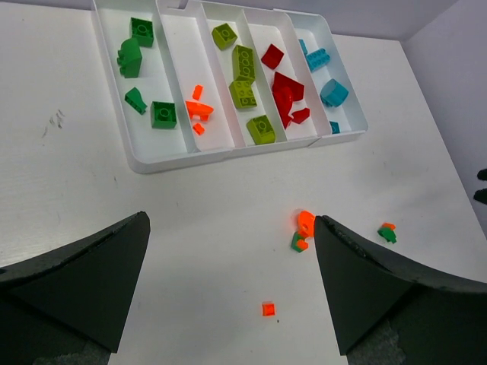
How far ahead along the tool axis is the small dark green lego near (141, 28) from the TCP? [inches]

15.0 in along the approach axis.

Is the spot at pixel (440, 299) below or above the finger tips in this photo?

In the photo, the spot at pixel (440, 299) is below the finger tips.

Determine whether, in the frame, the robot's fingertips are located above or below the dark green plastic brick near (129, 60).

The robot's fingertips appear below the dark green plastic brick near (129, 60) in the frame.

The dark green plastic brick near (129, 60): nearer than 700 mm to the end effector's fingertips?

Yes.

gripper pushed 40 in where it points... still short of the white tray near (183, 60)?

No.

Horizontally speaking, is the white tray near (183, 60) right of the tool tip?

No.

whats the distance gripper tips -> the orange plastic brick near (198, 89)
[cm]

The fingertips are 36.7 cm from the orange plastic brick near (198, 89).

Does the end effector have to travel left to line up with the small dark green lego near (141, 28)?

Yes.

